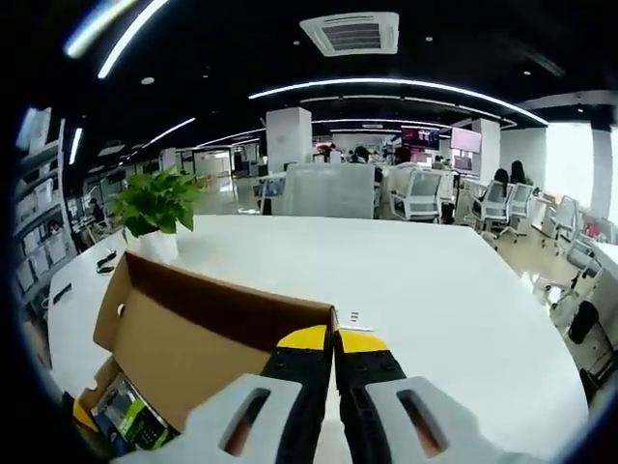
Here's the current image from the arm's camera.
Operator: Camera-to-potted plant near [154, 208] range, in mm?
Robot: 456 millimeters
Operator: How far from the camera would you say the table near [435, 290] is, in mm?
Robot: 409 millimeters
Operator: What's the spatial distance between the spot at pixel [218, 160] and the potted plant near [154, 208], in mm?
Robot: 5042 millimeters
